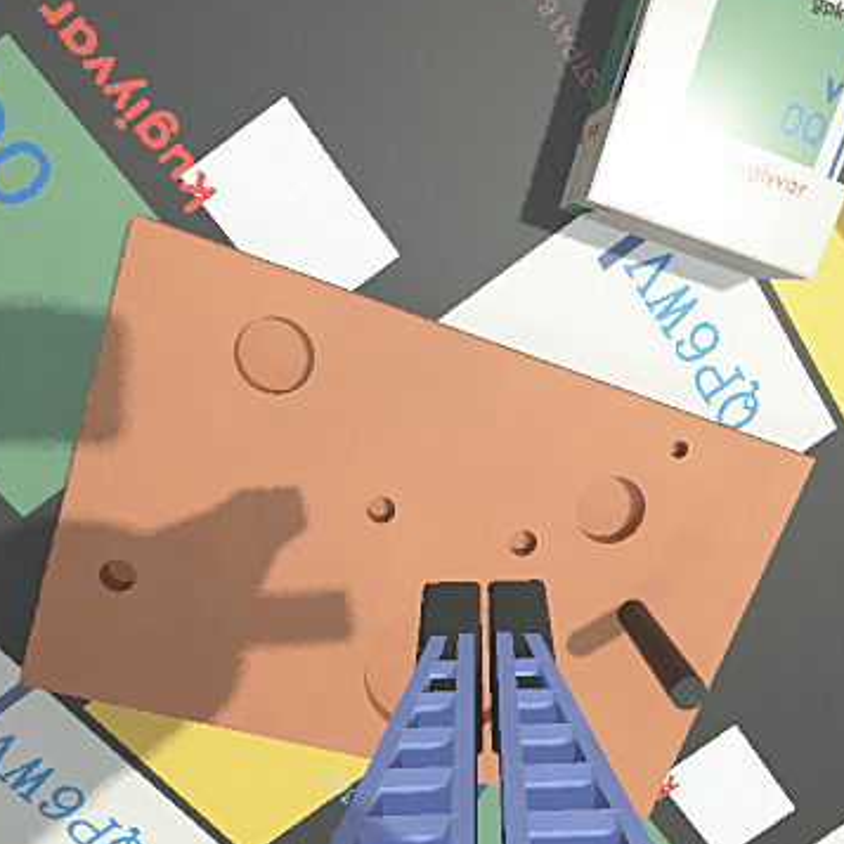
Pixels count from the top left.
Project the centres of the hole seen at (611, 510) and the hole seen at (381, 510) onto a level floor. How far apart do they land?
3 in.
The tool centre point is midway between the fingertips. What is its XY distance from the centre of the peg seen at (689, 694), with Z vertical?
3 in.
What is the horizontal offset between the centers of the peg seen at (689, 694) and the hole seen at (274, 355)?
5 in.
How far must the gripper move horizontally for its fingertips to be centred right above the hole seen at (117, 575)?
4 in.
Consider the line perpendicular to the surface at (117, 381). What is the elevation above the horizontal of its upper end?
90 deg.
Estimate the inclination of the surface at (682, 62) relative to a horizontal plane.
0 deg.
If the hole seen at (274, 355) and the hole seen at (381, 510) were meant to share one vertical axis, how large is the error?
2 in.
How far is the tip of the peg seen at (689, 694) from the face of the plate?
2 in.
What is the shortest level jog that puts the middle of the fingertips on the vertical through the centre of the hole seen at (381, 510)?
1 in.
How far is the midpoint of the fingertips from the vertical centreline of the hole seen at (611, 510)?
2 in.
